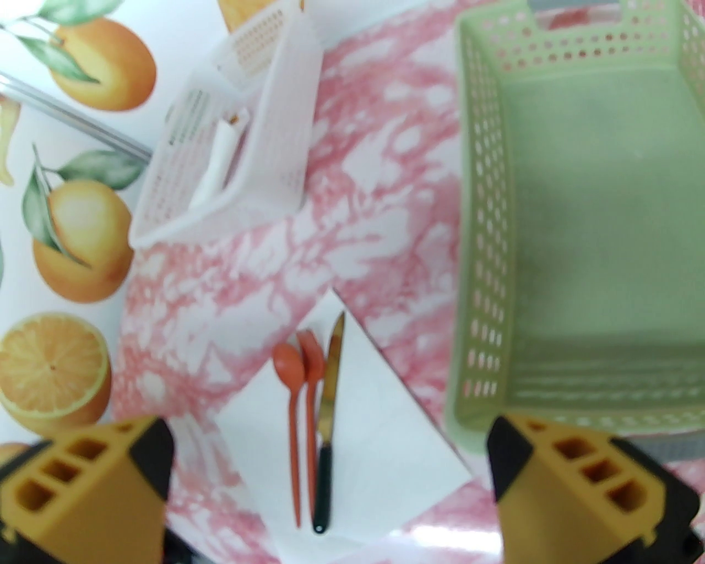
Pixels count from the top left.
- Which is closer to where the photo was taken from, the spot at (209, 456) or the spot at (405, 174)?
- The spot at (209, 456) and the spot at (405, 174) differ in depth, and the closer of them is the spot at (405, 174).
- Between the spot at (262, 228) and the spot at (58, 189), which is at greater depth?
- Between the spot at (58, 189) and the spot at (262, 228), the one that lies farther from the camera is the spot at (58, 189).
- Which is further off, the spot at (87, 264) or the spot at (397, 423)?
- Given the spot at (87, 264) and the spot at (397, 423), the farther one from the lens is the spot at (87, 264).
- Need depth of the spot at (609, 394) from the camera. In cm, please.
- The depth of the spot at (609, 394) is 15.7 centimetres.
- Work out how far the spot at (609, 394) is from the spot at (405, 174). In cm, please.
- Taking depth into account, the spot at (609, 394) and the spot at (405, 174) are 24.4 centimetres apart.
